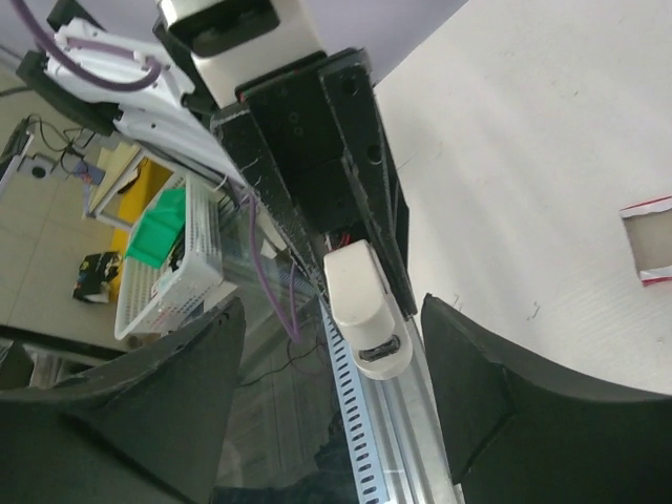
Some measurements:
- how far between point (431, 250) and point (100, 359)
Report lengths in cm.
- I get 260.6 centimeters.
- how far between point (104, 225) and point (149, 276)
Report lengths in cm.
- I get 244.4 centimeters.
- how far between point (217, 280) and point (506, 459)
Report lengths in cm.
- I get 76.0 centimeters.
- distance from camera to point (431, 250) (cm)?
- The depth is 49.0 centimeters.
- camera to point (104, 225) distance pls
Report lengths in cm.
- I'd estimate 298.4 centimeters.
